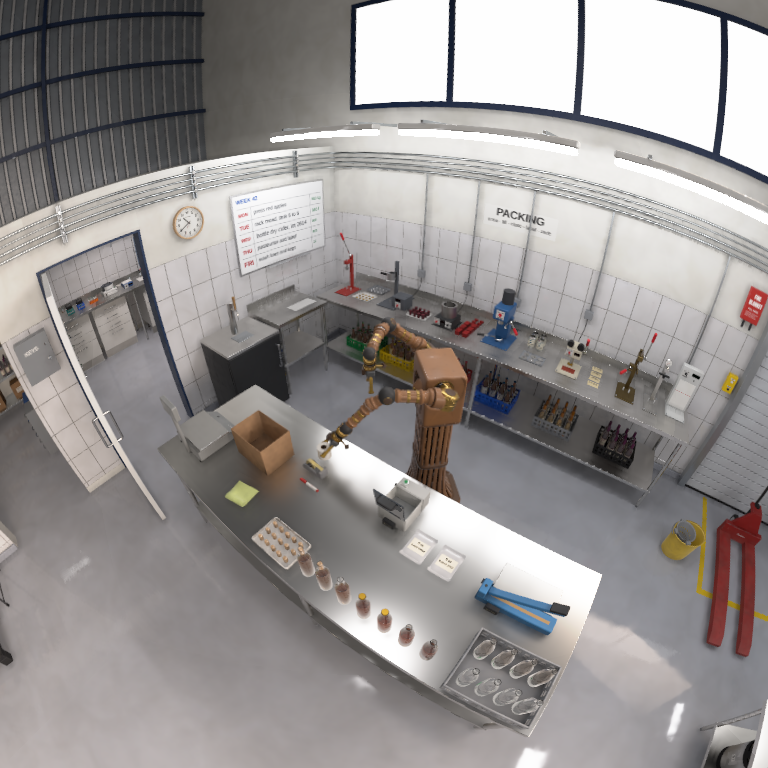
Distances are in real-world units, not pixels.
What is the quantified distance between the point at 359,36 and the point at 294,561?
4.604 m

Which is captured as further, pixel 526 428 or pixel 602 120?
pixel 526 428

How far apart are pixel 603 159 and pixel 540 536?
3.074 m

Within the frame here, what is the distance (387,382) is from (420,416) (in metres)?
2.086

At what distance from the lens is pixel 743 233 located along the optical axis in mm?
1722

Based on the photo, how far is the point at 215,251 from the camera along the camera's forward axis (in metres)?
3.107

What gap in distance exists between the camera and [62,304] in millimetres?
4049

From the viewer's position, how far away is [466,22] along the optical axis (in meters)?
2.102

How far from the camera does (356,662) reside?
6.202ft

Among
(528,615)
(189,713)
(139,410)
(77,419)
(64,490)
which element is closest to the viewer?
(528,615)

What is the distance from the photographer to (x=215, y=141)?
4.764m

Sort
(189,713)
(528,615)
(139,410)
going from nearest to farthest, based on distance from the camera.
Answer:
(528,615), (189,713), (139,410)

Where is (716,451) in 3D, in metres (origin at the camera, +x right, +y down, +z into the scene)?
(3.209, 0.651, 2.530)

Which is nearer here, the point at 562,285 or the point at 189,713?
the point at 189,713

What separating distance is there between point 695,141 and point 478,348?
260.6cm

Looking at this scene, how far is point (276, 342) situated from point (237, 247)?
40.61 inches

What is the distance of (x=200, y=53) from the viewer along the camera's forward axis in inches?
152.83

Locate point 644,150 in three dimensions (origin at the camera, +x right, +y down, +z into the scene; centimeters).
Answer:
(200.0, -179.3, 195.7)

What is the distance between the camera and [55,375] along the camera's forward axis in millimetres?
2191

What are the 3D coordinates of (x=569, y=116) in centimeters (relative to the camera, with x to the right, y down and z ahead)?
(146.8, -211.8, 214.8)

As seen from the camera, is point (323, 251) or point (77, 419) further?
point (323, 251)

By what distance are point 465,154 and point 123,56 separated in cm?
538.6

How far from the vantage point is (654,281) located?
2430 mm
